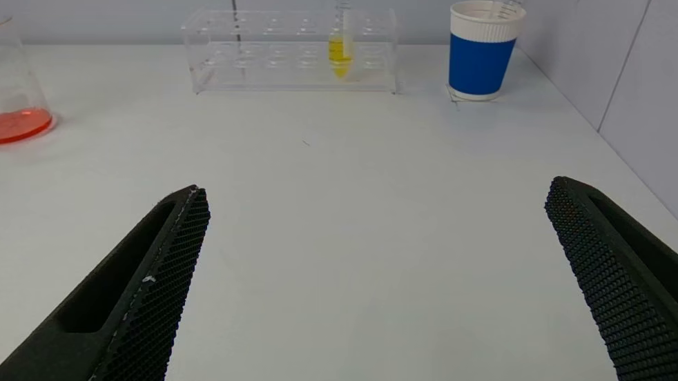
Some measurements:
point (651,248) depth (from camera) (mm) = 93
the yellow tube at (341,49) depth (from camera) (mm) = 507
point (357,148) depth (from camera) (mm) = 426
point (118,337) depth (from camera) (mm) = 76
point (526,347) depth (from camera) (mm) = 248
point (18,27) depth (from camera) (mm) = 677
